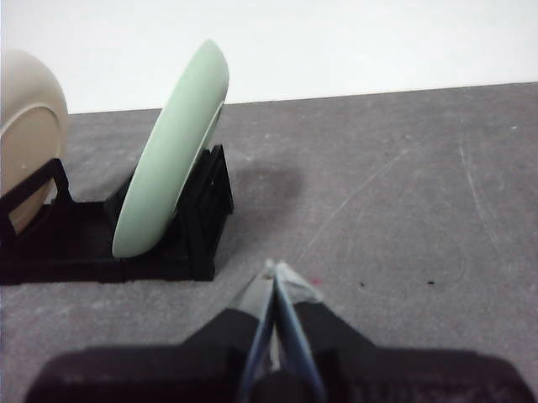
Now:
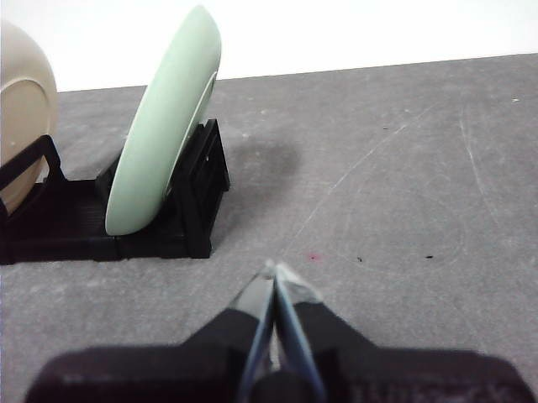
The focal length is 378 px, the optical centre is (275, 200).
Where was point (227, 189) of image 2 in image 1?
[231, 212]
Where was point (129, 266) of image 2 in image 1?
[134, 288]
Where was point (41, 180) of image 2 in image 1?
[49, 202]
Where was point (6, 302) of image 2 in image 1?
[11, 323]
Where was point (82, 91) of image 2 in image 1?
[91, 114]
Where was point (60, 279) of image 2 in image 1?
[65, 300]
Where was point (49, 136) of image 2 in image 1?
[58, 159]
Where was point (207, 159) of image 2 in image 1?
[212, 183]
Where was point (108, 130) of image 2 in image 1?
[115, 152]
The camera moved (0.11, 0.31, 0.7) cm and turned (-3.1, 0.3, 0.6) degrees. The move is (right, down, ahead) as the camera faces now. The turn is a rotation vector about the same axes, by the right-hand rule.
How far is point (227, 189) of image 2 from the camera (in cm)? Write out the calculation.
Same point in image 1: (231, 212)
Lens distortion: small
Corrected for the turn = (231, 212) rotated by (3.1, -0.3, -0.6) degrees = (229, 192)
Disparity in y = 192 - 189 = 3 px, too small to triangulate
Depth ≈ 41.2 cm
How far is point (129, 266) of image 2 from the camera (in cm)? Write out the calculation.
Same point in image 1: (134, 288)
Lens distortion: small
Corrected for the turn = (134, 288) rotated by (3.1, -0.3, -0.6) degrees = (134, 268)
Disparity in x = 134 - 129 = 5 px, too small to triangulate
Depth ≈ 32.6 cm
